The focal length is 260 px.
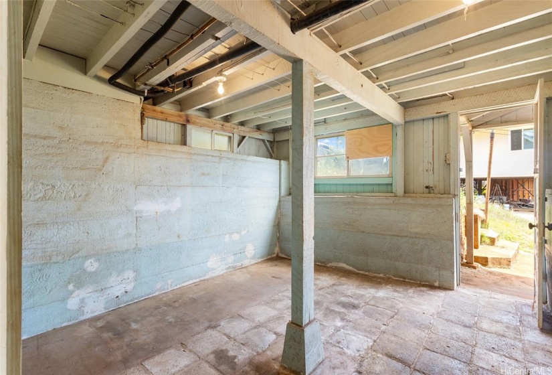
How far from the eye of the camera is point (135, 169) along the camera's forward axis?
3.15m

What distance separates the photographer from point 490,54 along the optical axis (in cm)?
263

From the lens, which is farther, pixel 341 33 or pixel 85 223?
pixel 85 223

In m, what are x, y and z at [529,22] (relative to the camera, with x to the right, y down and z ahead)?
(2.10, -1.37, 2.13)

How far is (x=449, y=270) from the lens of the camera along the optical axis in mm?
3473

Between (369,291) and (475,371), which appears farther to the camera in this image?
(369,291)

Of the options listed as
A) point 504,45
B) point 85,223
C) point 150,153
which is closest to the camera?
point 504,45

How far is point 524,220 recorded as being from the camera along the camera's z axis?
7289mm

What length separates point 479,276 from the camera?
4016 mm

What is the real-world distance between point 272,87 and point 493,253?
192 inches

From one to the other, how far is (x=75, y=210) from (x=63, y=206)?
0.12m

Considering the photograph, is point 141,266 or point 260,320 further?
point 141,266

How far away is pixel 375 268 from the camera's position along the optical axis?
404cm

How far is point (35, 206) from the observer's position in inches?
96.3

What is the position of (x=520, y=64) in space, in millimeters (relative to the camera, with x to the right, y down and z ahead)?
(2587, -1297, 2713)

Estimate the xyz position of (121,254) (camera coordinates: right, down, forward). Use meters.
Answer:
(-1.82, 0.78, 3.02)

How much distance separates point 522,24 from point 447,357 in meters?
2.81

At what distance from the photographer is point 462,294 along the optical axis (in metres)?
3.27

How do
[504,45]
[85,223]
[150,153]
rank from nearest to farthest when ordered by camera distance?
1. [504,45]
2. [85,223]
3. [150,153]

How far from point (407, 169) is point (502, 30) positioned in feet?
7.04

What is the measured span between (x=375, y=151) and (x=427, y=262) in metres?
1.85

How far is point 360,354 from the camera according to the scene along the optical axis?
2.09 metres

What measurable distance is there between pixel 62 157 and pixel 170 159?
1.16 meters
